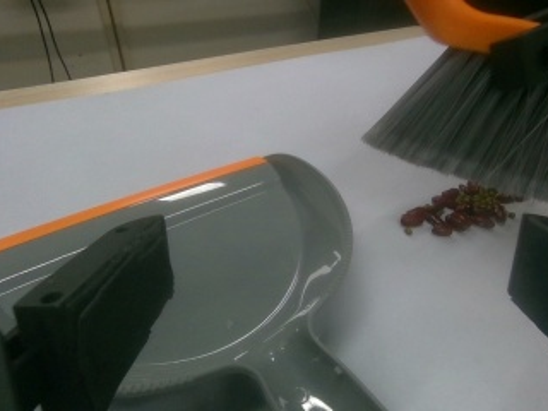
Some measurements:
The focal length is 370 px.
(1) Depth of point column 247, row 31 from the viewer? Use m. Tell me briefly.
Solution: Point column 247, row 31 sits about 1.533 m away.
(2) Depth of point column 237, row 156 from the viewer? Use m. Tell me briefly.
Solution: Point column 237, row 156 sits about 0.285 m away.
(3) Depth of point column 464, row 81 from the viewer? Use m. Tell me briefly.
Solution: Point column 464, row 81 sits about 0.164 m away.
(4) Depth of point column 52, row 43 from the viewer? Use m. Tell me briefly.
Solution: Point column 52, row 43 sits about 1.194 m away.
(5) Depth of point column 209, row 249 from the viewer? Use m. Tell me briefly.
Solution: Point column 209, row 249 sits about 0.211 m away.
(6) Depth of point column 132, row 50 from the viewer? Use m. Tell me briefly.
Solution: Point column 132, row 50 sits about 1.369 m away.
(7) Depth of point column 237, row 315 from the viewer? Use m. Tell me briefly.
Solution: Looks like 0.178 m.
